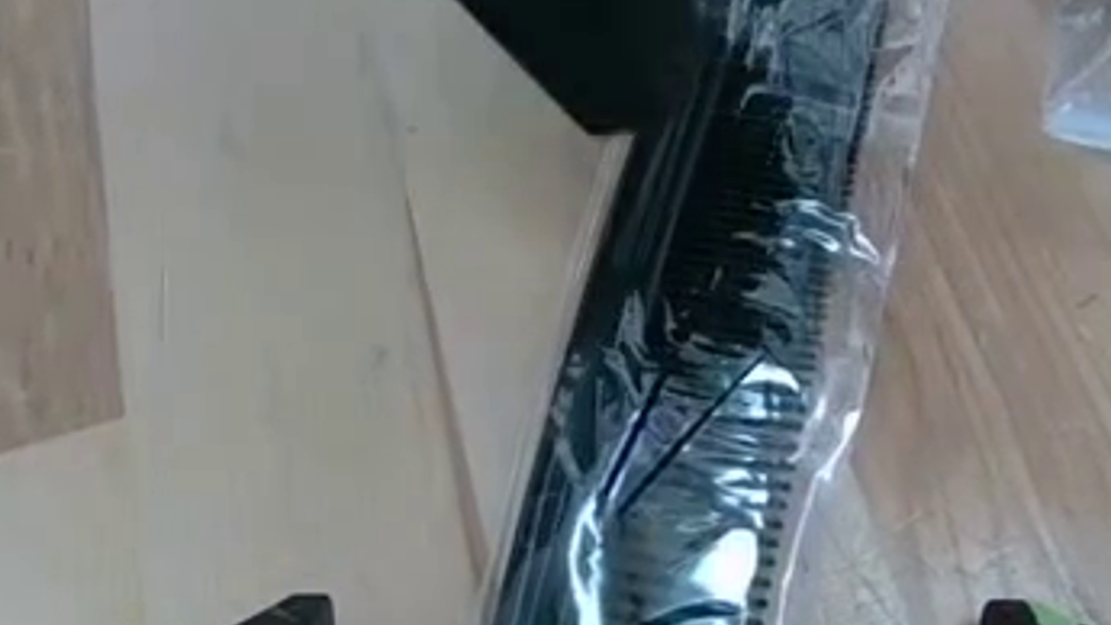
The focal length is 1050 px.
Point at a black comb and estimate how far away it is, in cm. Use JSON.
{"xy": [642, 571], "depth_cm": 11.9}
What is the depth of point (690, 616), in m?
0.117
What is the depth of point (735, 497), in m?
0.121
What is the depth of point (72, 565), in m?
0.132
